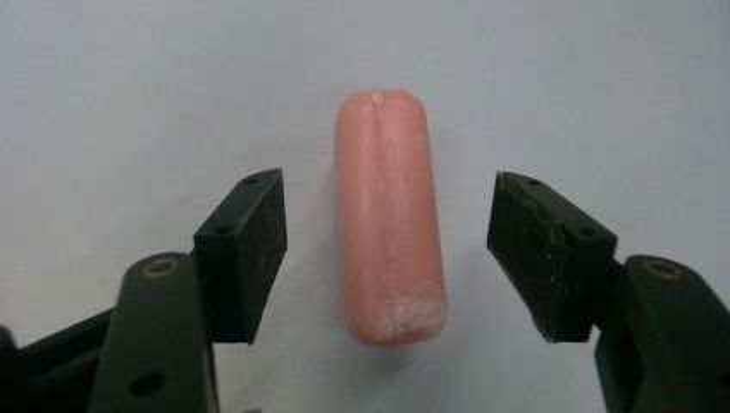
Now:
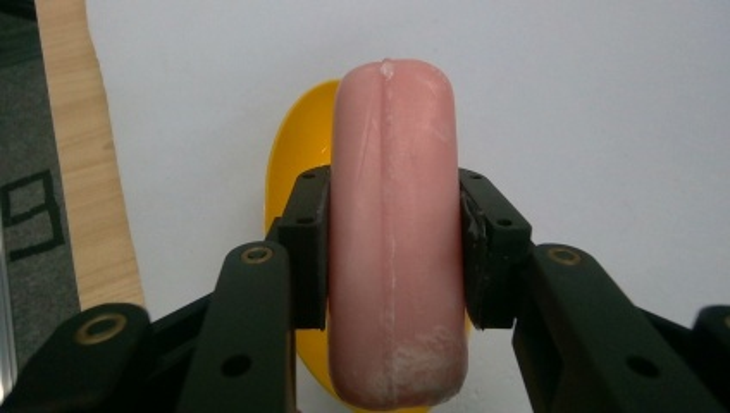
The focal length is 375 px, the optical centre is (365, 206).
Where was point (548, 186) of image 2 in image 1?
[95, 223]
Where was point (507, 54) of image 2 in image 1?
[21, 54]
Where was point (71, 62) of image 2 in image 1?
out of view
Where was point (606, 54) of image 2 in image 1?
[164, 17]
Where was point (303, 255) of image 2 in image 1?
on the gripper
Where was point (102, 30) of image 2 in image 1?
out of view
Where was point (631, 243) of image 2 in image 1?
hidden
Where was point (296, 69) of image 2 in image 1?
out of view
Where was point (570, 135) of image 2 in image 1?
[122, 141]
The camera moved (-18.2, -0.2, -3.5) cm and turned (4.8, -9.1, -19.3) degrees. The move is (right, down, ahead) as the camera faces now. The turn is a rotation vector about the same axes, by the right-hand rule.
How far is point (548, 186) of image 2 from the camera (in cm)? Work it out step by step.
Match in image 1: (95, 223)
Lens distortion: small
With the camera's turn undone = (95, 223) rotated by (-4.8, 9.1, 19.3) degrees = (180, 178)
Disparity in x = 180 - 548 = -368 px
Pixels from centre = 180 - 365 = -185 px
Depth = (focal length * move right - pixels from centre * move ahead) / disparity = (375 * (-18.2) - (-185) * (-3.5)) / (-368) = (-6825 - 647.5) / (-368) = -7472.5 / (-368) = 20.3 cm
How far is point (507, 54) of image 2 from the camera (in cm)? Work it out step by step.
Match in image 1: (21, 54)
Lens distortion: small
With the camera's turn undone = (21, 54) rotated by (-4.8, 9.1, 19.3) degrees = (179, 22)
Disparity in x = 179 - 507 = -328 px
Pixels from centre = 179 - 365 = -186 px
Depth = (focal length * move right - pixels from centre * move ahead) / disparity = (375 * (-18.2) - (-186) * (-3.5)) / (-328) = (-6825 - 651) / (-328) = -7476 / (-328) = 22.8 cm
